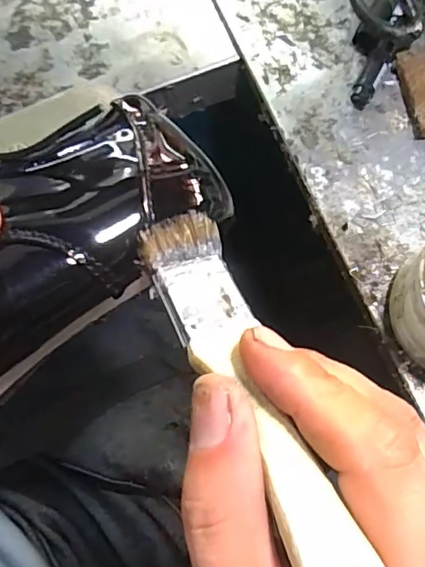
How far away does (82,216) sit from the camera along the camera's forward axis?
0.602 ft

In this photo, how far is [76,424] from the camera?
439 millimetres

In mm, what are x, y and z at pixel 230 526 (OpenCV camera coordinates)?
(5, 58, 116)

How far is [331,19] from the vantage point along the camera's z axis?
0.416 metres

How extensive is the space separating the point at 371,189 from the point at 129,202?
8.98 inches

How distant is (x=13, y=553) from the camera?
1.108 feet

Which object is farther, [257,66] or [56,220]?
[257,66]

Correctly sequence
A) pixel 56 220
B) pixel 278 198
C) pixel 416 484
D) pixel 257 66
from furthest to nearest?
pixel 278 198 → pixel 257 66 → pixel 56 220 → pixel 416 484

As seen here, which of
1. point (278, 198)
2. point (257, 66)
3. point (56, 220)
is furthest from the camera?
point (278, 198)

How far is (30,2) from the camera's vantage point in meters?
0.477

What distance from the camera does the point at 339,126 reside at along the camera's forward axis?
0.384m

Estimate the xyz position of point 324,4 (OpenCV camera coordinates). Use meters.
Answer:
(0.093, -0.222, 0.420)

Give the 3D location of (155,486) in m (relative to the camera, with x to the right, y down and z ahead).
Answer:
(-0.046, 0.173, 0.425)

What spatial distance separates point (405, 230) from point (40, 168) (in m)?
0.253

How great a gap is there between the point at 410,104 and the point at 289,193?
162 millimetres

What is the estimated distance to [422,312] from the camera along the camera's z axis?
275mm

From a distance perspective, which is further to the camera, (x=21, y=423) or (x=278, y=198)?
(x=278, y=198)

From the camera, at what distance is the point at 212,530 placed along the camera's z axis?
117 millimetres

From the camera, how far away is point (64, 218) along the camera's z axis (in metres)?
0.180

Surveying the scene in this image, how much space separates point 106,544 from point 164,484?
2.54 inches

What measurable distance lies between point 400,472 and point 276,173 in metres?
0.421

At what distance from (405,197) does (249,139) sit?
176 millimetres

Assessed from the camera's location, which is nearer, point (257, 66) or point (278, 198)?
point (257, 66)
